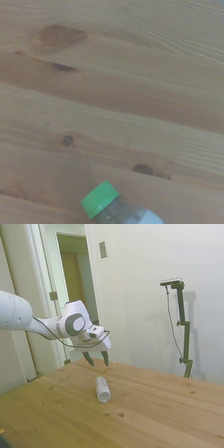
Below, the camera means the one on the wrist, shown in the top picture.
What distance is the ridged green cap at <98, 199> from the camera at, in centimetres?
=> 22.7
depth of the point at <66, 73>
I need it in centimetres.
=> 30.5
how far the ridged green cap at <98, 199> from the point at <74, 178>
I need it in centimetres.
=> 5.1
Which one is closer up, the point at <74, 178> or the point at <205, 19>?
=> point at <74, 178>
